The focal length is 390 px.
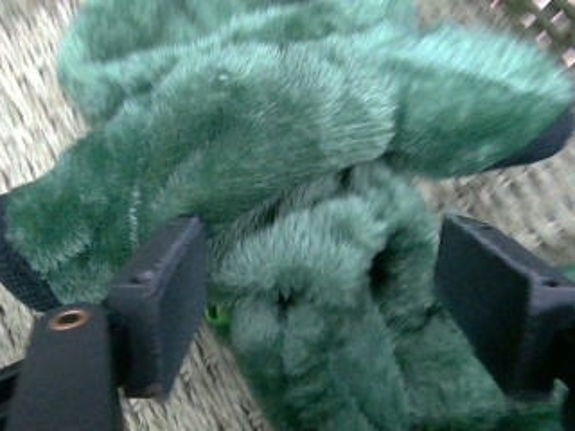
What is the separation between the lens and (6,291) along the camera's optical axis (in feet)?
0.517

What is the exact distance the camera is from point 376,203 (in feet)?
0.353

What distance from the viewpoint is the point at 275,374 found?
11.3 cm

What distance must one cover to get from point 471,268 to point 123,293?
7.0 centimetres

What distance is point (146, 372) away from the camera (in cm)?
6.6

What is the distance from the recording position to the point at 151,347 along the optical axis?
0.215 feet

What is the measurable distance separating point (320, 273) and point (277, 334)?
22 mm

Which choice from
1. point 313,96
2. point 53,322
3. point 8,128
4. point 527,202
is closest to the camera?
point 53,322

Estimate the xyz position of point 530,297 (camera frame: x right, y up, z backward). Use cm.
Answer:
(4.1, -1.4, -6.6)

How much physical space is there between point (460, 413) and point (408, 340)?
0.030 metres

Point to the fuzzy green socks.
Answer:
(302, 180)

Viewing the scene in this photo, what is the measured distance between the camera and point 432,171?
114 millimetres

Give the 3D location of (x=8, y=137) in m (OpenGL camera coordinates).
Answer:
(-0.126, 0.035, -0.174)

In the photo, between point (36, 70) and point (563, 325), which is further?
point (36, 70)

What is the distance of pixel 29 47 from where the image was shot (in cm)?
18.3

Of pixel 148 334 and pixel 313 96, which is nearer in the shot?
pixel 148 334

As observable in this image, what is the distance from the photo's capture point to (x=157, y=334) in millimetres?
66
